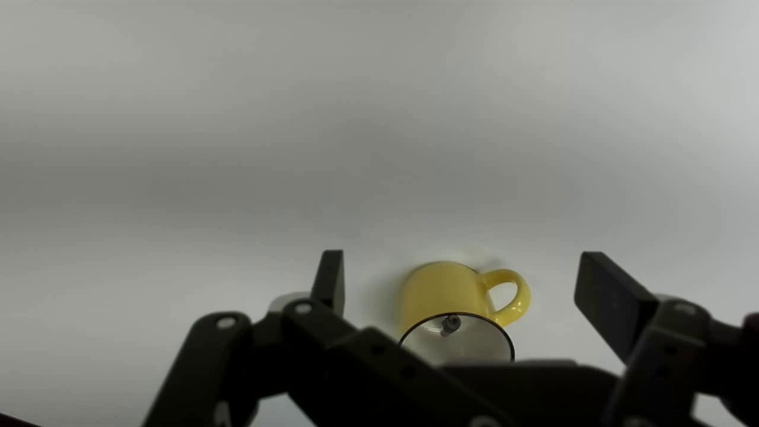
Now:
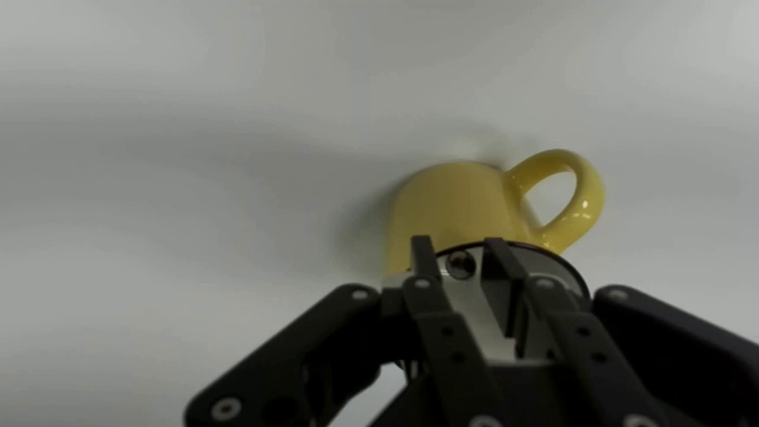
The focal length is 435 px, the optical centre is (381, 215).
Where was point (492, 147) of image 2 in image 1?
[474, 258]
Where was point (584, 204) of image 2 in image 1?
[519, 303]
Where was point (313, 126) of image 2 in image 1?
[374, 225]
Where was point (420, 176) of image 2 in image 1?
[429, 267]
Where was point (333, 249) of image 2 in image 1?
[361, 300]
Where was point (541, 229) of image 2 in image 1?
[495, 312]
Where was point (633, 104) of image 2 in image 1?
[555, 252]
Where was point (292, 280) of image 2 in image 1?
hidden
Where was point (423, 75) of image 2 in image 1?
[444, 212]
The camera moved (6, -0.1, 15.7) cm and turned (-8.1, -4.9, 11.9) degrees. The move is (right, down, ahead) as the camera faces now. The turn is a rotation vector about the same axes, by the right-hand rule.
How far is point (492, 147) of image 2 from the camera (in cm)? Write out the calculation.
Match in image 1: (474, 258)
Lens distortion: small
With the camera's turn undone = (474, 258) rotated by (8.1, 4.9, -11.9) degrees = (514, 173)
Shift in y = 173 - 147 = 26 px
Pixels from centre = 173 - 215 = -42 px
Depth = (focal length * move down - pixels from centre * move ahead) / shift = (435 * (-0.1) - (-42) * 15.7) / 26 = (-43.5 - (-659.4)) / 26 = 615.9 / 26 = 23.7 cm
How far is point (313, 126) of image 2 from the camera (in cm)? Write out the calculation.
Match in image 1: (374, 225)
Lens distortion: small
With the camera's turn undone = (374, 225) rotated by (8.1, 4.9, -11.9) degrees = (407, 161)
Shift in x = 407 - 313 = 94 px
Pixels from centre = 407 - 381 = 26 px
Depth = (focal length * move right - pixels from centre * move ahead) / shift = (435 * 6 - 26 * 15.7) / 94 = (2610 - 408.2) / 94 = 2201.8 / 94 = 23.4 cm
